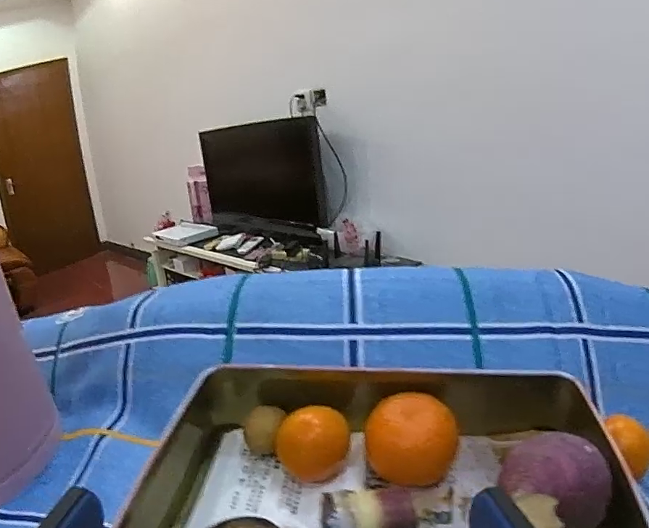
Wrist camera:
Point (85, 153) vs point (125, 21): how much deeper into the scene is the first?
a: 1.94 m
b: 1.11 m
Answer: b
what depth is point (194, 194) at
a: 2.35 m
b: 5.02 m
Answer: a
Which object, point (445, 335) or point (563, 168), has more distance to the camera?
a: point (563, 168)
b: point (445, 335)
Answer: a
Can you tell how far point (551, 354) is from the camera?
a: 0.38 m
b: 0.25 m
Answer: b
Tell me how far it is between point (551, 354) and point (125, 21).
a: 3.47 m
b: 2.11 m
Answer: a
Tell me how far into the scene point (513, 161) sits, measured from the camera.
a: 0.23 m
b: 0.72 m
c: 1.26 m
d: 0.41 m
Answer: c
